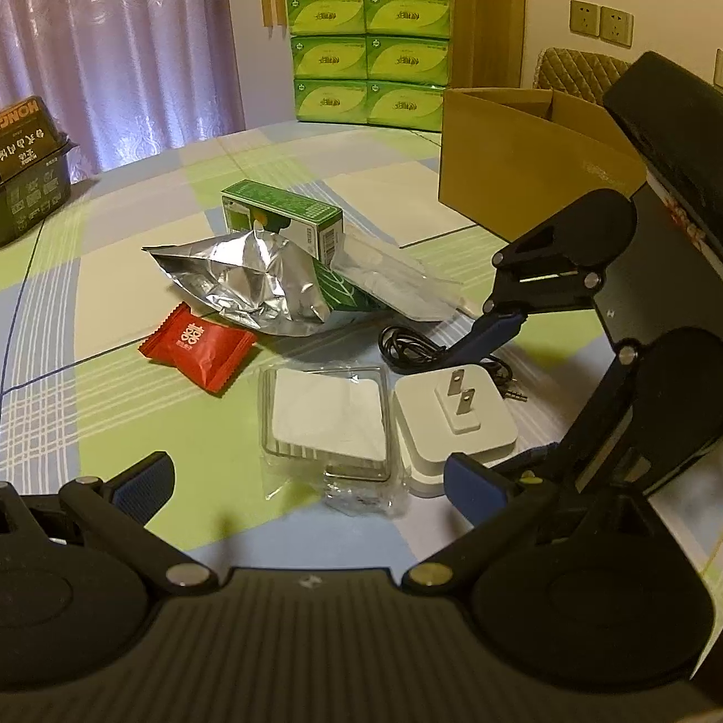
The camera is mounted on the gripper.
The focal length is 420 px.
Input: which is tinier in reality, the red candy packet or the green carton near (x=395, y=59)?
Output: red candy packet
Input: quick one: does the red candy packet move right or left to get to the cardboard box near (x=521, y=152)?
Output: right
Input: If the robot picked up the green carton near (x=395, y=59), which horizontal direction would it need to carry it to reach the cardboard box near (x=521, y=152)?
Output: right
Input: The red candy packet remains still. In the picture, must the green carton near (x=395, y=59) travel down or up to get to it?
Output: down
